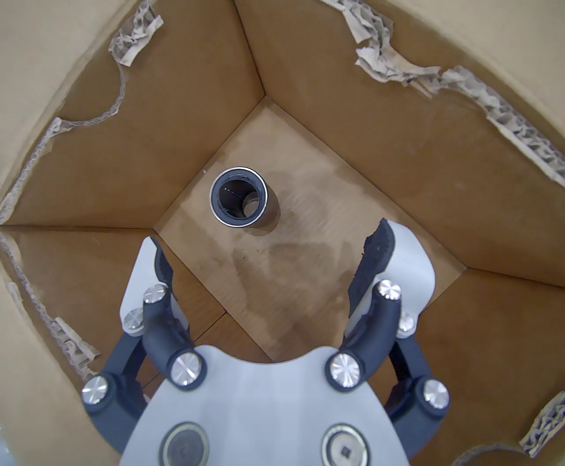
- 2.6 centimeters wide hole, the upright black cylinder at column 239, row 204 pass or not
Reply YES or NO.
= NO
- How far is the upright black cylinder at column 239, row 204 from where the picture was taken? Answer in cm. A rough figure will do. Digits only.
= 23
